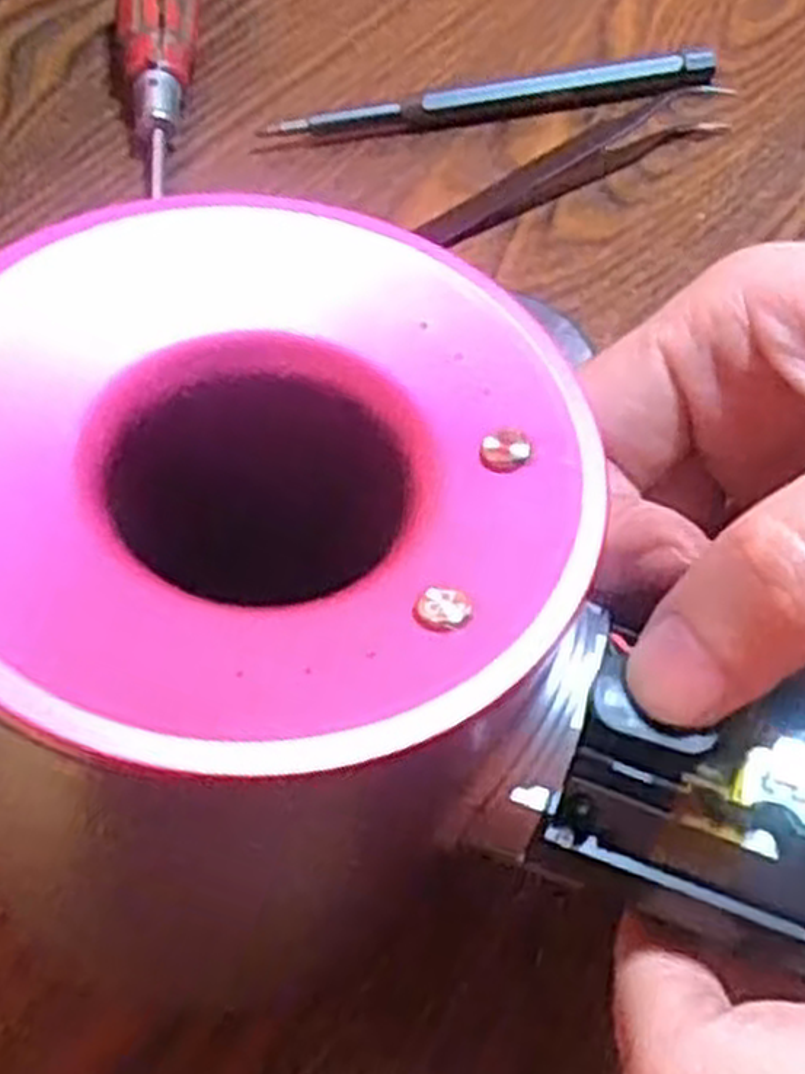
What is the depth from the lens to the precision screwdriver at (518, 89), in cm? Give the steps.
Edges: (265, 136), (718, 63)
Real size across the line of sight ≈ 13.8 cm
Size in pixels = sqrt((718 - 265)^2 + (136 - 63)^2) = 459 px
Focal length ≈ 1140 px
Depth = focal length * real size / size in pixels = 1140 * 13.8 / 459 = 34.3 cm
